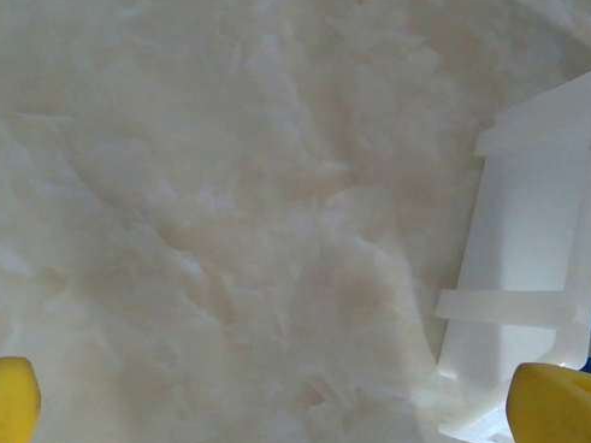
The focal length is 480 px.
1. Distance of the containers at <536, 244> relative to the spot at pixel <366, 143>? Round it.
0.09m
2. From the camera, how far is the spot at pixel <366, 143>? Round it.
0.24m
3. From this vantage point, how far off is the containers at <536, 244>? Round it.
0.20m
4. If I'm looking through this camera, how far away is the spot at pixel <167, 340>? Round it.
0.19m
